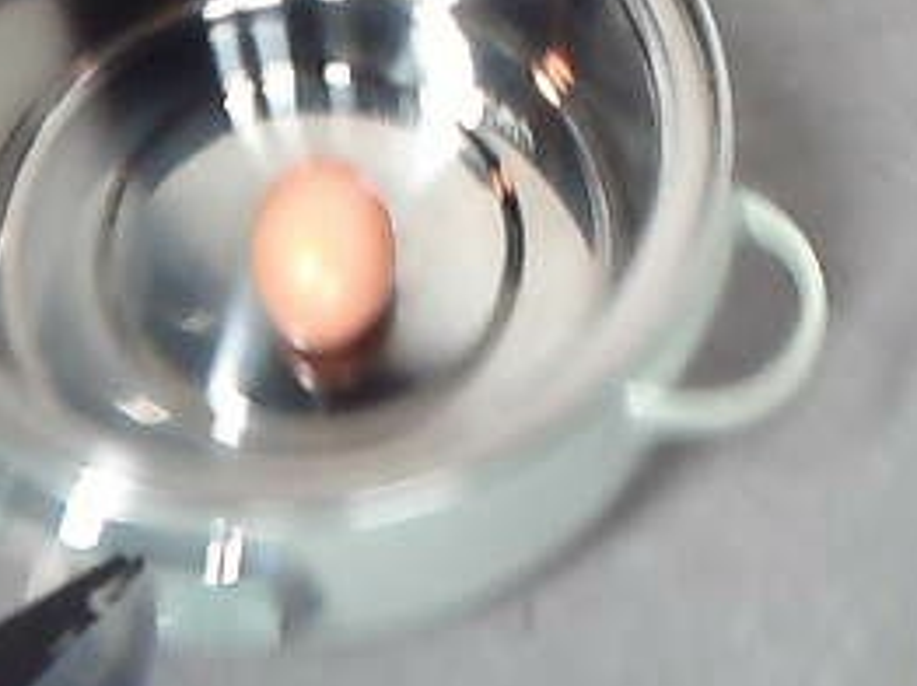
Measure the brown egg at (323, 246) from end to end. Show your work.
Actual size ≈ 5.8 cm
Edge pixels: (323, 159), (323, 355)
Size in the image = 355 − 159 = 196 px
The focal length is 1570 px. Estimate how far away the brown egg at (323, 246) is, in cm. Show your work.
Distance from the camera = focal length × actual size ÷ size in the image = 1570 × 5.8 ÷ 196 = 46.5 cm
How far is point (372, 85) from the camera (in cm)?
50.8
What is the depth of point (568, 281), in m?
0.491
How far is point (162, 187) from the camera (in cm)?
50.3
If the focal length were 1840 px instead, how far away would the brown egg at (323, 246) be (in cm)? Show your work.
Distance from the camera = focal length × actual size ÷ size in the image = 1840 × 5.8 ÷ 196 = 54.4 cm
